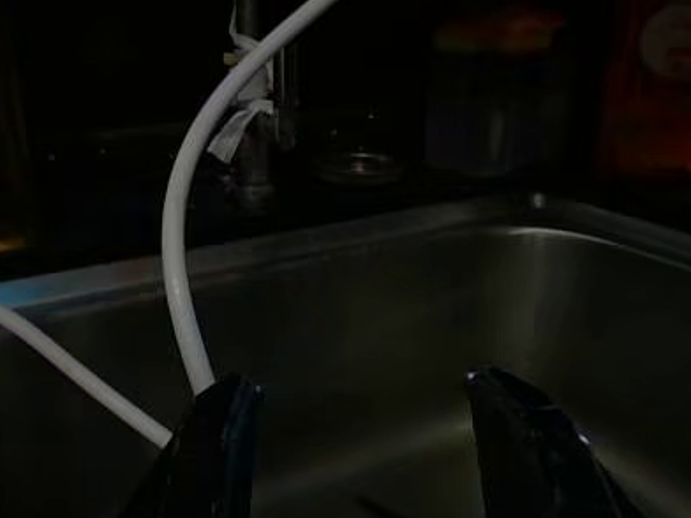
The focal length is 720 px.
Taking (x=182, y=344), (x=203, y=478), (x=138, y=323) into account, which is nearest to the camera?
(x=203, y=478)

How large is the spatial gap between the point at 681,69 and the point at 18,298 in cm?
55.7

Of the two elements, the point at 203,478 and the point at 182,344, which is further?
the point at 182,344

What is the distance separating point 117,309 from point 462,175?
347 millimetres

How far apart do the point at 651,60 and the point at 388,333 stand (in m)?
0.322

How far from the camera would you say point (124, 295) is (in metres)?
0.474

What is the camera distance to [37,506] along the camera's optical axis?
0.436 metres

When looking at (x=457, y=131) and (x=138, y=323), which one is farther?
(x=457, y=131)

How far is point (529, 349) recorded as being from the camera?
65.3 centimetres

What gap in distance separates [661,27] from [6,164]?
20.66 inches

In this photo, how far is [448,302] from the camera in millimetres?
622

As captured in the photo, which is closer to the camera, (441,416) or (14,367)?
(14,367)

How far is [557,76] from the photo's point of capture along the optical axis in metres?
0.675

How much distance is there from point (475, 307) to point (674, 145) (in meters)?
0.226

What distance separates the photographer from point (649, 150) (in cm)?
64.5

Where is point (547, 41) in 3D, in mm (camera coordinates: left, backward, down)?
(-173, -634, -187)

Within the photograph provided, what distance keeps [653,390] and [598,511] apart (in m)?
0.559

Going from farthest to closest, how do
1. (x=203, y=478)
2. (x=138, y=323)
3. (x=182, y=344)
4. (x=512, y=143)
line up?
1. (x=512, y=143)
2. (x=138, y=323)
3. (x=182, y=344)
4. (x=203, y=478)

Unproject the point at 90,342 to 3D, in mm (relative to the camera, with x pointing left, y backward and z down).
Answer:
(169, -461, 55)

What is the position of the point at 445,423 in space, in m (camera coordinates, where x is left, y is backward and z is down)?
(-0.090, -0.645, 0.150)

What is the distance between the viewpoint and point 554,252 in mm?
631

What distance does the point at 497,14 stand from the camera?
628 millimetres

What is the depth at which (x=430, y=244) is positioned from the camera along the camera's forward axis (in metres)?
0.599
